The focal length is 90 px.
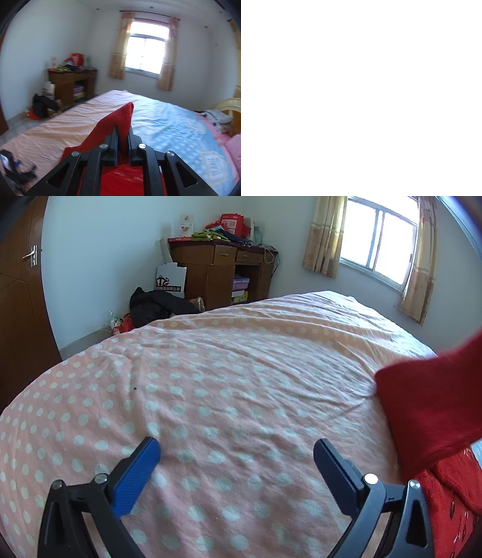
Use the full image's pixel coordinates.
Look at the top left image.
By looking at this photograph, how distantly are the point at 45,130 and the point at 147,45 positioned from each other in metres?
2.305

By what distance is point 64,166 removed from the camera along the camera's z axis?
49 millimetres

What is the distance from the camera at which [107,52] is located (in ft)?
6.705

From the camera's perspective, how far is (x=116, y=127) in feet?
0.357

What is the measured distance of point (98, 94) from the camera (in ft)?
7.959

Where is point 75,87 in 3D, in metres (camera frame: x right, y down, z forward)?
(-0.952, -0.342, 1.761)

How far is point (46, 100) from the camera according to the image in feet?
3.989

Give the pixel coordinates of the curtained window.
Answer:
(147, 47)

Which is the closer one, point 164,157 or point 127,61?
point 164,157

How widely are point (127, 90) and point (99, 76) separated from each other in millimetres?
801

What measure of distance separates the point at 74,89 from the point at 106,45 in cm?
135.1

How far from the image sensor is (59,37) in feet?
4.099

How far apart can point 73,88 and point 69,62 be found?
1.923ft

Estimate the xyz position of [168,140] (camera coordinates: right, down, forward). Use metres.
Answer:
(0.290, 0.228, 0.482)

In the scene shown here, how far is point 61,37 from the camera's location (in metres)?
1.302

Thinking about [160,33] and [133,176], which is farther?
[160,33]

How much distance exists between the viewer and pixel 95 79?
7.422 ft

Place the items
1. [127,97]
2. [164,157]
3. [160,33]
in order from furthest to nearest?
[160,33] → [127,97] → [164,157]
